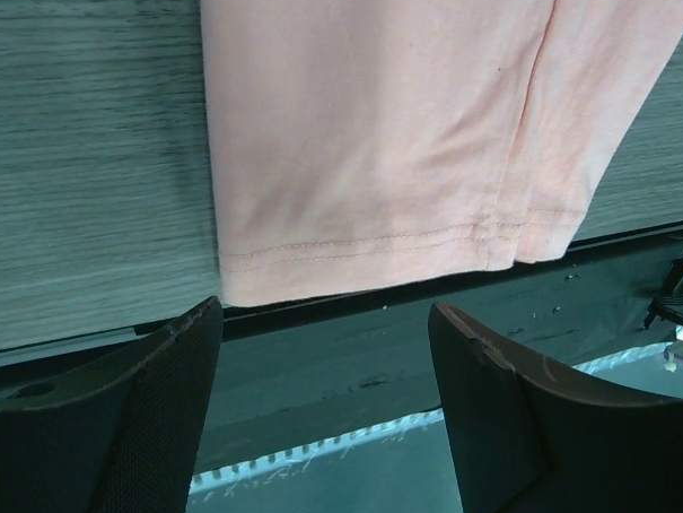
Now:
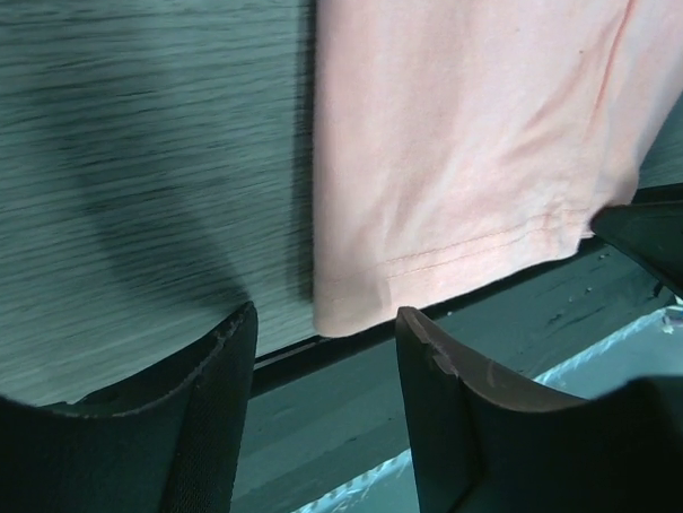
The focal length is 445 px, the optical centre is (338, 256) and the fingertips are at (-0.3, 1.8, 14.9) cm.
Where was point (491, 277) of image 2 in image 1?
[409, 277]
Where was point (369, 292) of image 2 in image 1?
[271, 271]
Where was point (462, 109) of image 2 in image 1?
[354, 114]
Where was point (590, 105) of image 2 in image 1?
[514, 122]
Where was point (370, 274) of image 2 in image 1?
[270, 255]
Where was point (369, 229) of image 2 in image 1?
[266, 215]
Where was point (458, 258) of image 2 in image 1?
[367, 253]
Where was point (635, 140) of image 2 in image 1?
[578, 161]
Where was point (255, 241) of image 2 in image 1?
[167, 212]
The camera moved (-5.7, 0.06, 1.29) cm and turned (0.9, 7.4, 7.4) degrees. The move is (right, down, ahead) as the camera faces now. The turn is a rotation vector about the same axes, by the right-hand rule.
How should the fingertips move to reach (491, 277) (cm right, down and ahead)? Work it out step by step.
Match in image 1: (409, 277)
Lens distortion: small
Corrected for the turn = (409, 277) rotated by (-0.9, -7.4, -7.4) degrees = (354, 278)
Parallax in x = 354 - 491 = -137 px
Pixels from centre = 354 - 338 = 16 px
Depth = (focal length * move right - pixels from centre * move ahead) / parallax = (445 * (-5.7) - 16 * 1.29) / (-137) = (-2536.5 - 20.64) / (-137) = -2557.14 / (-137) = 18.7 cm
Right of the camera = (x - centre x) * depth / focal length = (491 - 338) * 18.7 / 445 = 6.4 cm
Down from the camera = (y - centre y) * depth / focal length = (277 - 256) * 18.7 / 445 = 0.9 cm
From the fingertips = (right, down, depth) - fingertips = (6.4, 0.9, 18.7) - (-0.3, 1.8, 14.9) = (6.7, -0.9, 3.8) cm
If I closed now, would that point be between the fingertips? no
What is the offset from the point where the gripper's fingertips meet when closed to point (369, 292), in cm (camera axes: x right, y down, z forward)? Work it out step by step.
Match in image 1: (271, 271)
Lens distortion: small
Corrected for the turn = (271, 271) rotated by (-0.9, -7.4, -7.4) degrees = (214, 291)
Parallax in x = 214 - 369 = -155 px
Pixels from centre = 214 - 338 = -124 px
Depth = (focal length * move right - pixels from centre * move ahead) / parallax = (445 * (-5.7) - (-124) * 1.29) / (-155) = (-2536.5 - (-159.96)) / (-155) = -2376.54 / (-155) = 15.3 cm
Right of the camera = (x - centre x) * depth / focal length = (369 - 338) * 15.3 / 445 = 1.1 cm
Down from the camera = (y - centre y) * depth / focal length = (292 - 256) * 15.3 / 445 = 1.2 cm
From the fingertips = (right, down, depth) - fingertips = (1.1, 1.2, 15.3) - (-0.3, 1.8, 14.9) = (1.4, -0.6, 0.4) cm
If I closed now, would that point be between the fingertips? maybe
